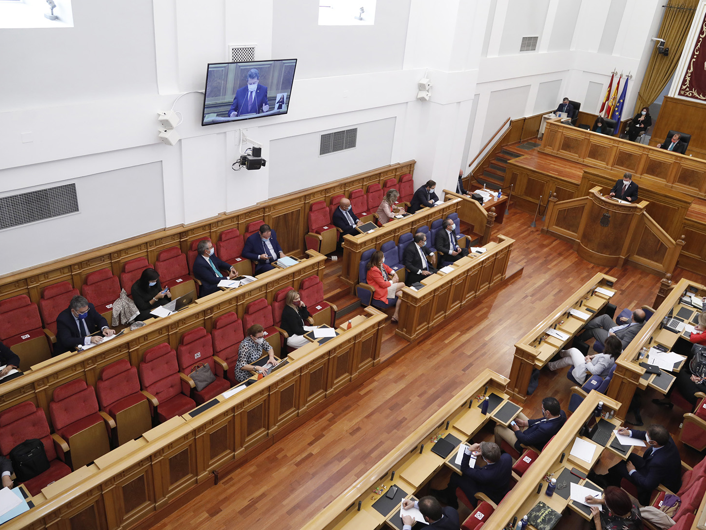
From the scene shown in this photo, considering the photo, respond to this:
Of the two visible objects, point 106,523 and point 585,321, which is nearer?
point 106,523

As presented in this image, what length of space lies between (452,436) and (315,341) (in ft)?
5.08

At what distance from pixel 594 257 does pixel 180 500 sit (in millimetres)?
7271

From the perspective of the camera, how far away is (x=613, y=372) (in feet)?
18.4

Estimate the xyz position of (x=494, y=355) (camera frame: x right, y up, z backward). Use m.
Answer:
(1.68, -1.08, -6.56)

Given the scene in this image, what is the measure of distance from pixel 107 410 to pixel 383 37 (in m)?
6.17

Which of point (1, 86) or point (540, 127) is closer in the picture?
point (1, 86)

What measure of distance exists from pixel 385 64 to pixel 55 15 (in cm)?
464

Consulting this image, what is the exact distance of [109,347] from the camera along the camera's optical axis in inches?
179

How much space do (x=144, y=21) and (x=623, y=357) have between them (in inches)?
228

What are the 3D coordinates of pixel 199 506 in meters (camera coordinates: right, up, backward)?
(-1.23, -1.94, -4.45)

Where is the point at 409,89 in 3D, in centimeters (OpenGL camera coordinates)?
(90, 277, -871)

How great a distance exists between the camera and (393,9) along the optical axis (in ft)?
26.4

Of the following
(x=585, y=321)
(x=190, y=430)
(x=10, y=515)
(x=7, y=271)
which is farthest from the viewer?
(x=585, y=321)

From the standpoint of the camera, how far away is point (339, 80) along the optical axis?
752cm

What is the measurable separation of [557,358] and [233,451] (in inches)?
147

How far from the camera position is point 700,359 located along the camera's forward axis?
562 centimetres

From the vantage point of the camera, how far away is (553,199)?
9781mm

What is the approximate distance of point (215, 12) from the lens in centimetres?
575

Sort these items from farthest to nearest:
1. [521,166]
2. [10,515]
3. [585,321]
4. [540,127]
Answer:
[540,127] → [521,166] → [585,321] → [10,515]

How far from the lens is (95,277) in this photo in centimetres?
554

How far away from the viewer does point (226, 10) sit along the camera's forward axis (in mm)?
5834

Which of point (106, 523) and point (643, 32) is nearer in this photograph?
point (106, 523)
